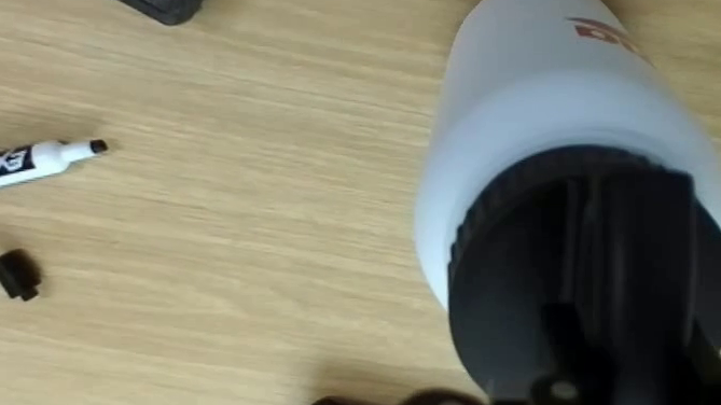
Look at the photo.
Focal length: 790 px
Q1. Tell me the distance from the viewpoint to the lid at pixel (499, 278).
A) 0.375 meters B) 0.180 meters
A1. B)

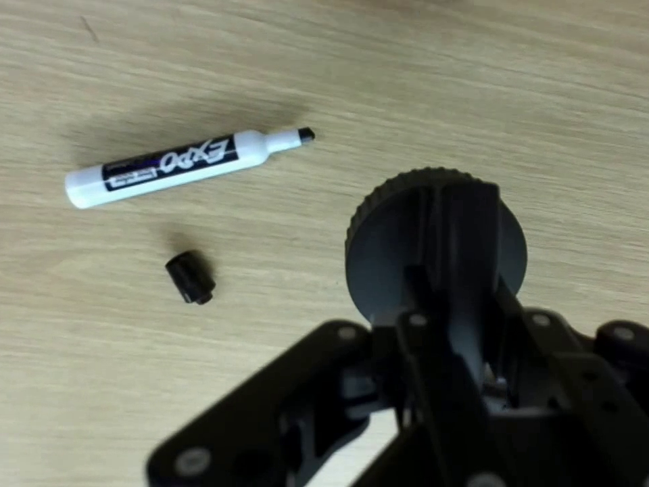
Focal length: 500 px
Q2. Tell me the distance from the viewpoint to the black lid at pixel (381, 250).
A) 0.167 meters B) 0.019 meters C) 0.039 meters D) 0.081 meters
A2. A)

